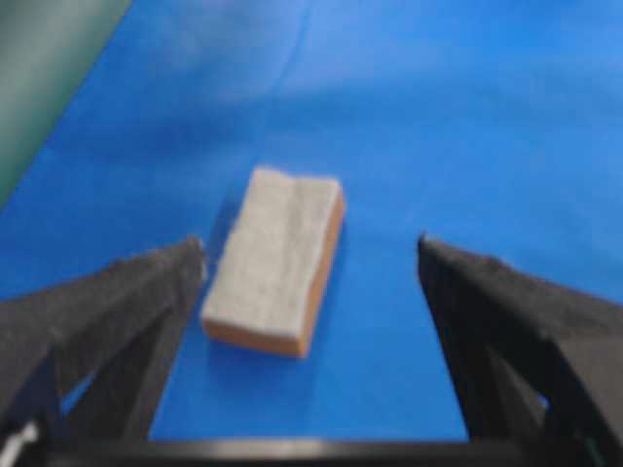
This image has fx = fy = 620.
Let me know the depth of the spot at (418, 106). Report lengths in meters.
Roughly 0.421 m.

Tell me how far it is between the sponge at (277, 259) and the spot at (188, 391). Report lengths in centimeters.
Roughly 8.1 cm.

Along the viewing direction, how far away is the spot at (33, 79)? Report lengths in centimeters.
Roughly 43.7 cm.

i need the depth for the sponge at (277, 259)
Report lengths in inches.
Roughly 12.4 in.

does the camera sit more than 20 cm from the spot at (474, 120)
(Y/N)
Y.

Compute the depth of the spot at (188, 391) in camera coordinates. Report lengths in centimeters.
Roughly 31.4 cm.

